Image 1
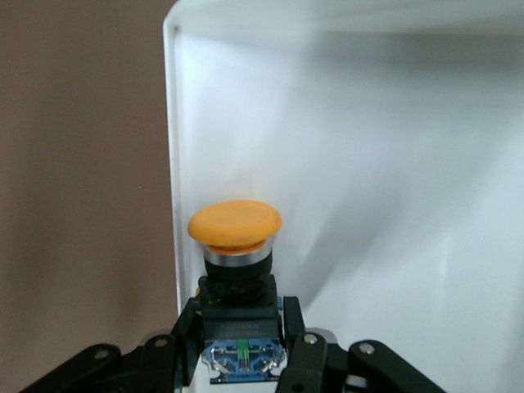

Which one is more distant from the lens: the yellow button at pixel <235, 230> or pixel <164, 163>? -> pixel <164, 163>
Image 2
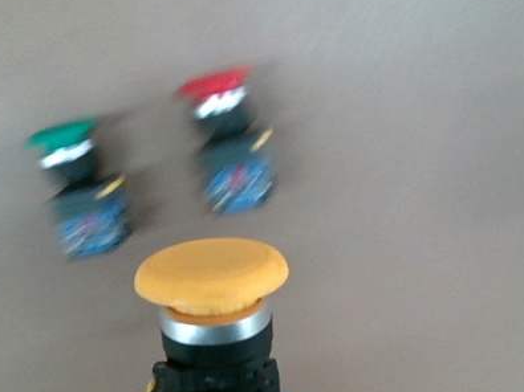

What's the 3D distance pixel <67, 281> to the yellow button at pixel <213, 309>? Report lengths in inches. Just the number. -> 10.3
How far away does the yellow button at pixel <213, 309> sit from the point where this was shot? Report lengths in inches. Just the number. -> 4.7
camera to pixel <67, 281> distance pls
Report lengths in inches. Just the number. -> 13.7
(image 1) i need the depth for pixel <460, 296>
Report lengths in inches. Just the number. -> 7.4
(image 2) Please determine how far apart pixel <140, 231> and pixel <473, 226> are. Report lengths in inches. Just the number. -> 8.7
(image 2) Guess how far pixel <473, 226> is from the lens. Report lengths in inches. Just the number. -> 13.2
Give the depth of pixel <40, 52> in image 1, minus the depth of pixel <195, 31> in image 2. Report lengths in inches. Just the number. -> -5.5
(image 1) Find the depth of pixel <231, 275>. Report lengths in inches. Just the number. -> 5.0
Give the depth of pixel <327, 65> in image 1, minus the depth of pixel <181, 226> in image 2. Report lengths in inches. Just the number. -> -7.1
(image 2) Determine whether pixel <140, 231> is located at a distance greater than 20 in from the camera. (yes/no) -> No
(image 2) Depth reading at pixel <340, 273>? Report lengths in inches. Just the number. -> 13.6
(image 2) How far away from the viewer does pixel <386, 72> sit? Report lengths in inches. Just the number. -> 12.3
